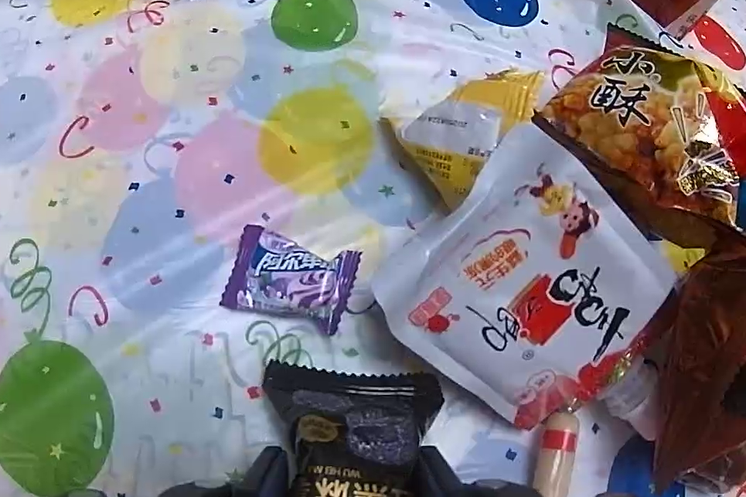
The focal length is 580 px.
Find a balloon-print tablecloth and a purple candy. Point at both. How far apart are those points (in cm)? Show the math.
Balloon-print tablecloth: pixel (56, 184), depth ≈ 18.9 cm
Purple candy: pixel (293, 279), depth ≈ 18.8 cm
Offset in the image plane ≈ 9.8 cm
Depth offset = 18.9 − 18.8 = 0.1 cm
Distance = √(offset in the image plane² + depth offset²) = √(9.8² + 0.1²) = 9.8 cm
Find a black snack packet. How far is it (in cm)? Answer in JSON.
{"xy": [351, 477], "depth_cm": 14.0}
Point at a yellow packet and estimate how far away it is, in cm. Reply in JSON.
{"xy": [463, 134], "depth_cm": 18.1}
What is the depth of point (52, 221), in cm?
18.5
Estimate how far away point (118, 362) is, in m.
0.176
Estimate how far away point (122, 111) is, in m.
0.201
